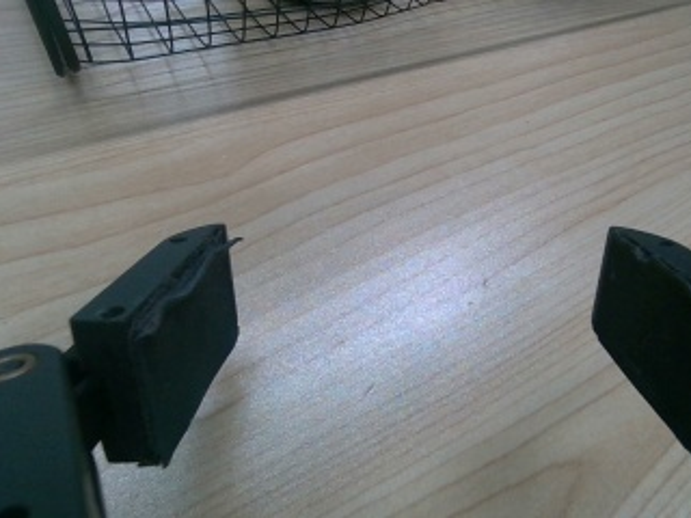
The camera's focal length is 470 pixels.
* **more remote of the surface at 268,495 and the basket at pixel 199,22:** The basket at pixel 199,22
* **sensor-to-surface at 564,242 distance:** 15.5 cm
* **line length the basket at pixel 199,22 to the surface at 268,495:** 17.1 cm
